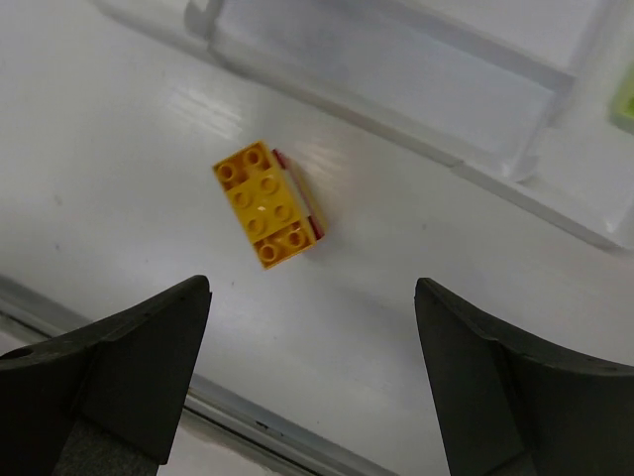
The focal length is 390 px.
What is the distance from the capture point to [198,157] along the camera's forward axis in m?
0.313

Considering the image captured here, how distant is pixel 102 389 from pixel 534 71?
322mm

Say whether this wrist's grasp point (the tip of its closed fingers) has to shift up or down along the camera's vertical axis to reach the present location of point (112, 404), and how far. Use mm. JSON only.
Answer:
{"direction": "down", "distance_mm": 18}

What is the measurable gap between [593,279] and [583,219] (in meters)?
0.047

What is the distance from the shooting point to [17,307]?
0.339m

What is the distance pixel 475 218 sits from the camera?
0.298 metres

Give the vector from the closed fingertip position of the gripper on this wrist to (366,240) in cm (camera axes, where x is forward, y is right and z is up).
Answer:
(15.8, 3.8, 1.5)

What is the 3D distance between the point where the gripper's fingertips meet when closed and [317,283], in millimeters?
165

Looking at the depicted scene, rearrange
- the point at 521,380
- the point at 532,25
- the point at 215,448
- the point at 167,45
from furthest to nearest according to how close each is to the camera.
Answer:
the point at 215,448, the point at 167,45, the point at 532,25, the point at 521,380

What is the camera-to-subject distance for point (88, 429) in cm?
7.6

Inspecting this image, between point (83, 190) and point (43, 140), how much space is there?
5.5 centimetres

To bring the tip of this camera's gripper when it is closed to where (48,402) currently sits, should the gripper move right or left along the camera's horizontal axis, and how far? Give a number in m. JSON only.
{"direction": "left", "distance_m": 0.041}

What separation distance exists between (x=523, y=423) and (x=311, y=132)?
26.5 centimetres

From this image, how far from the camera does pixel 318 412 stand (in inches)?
12.73

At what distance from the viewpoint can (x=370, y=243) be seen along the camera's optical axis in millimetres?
307

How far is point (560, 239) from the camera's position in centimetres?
29.3

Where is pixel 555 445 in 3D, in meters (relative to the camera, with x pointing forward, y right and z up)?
(0.062, 0.037, -0.034)

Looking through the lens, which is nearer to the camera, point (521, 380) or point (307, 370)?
point (521, 380)

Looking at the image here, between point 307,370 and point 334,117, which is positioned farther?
point 307,370

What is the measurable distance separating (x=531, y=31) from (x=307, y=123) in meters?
0.177

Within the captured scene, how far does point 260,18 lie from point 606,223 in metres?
0.305

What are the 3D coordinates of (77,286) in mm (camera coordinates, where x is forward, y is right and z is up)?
(333, -214, -44)

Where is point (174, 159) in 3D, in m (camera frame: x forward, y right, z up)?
(0.315, -0.123, 0.062)

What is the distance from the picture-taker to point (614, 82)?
27.9cm

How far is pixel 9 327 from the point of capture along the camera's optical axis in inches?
13.26

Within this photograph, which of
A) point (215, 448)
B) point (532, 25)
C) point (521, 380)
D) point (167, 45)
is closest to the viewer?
point (521, 380)
